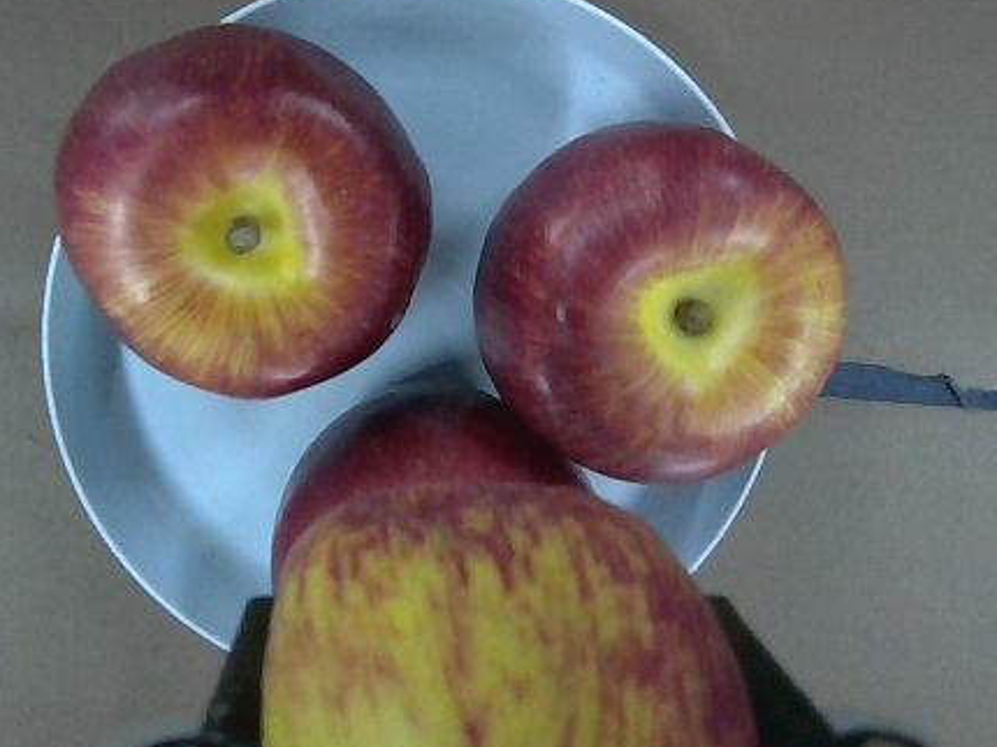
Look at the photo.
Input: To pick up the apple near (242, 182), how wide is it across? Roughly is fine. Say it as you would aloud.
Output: seven centimetres
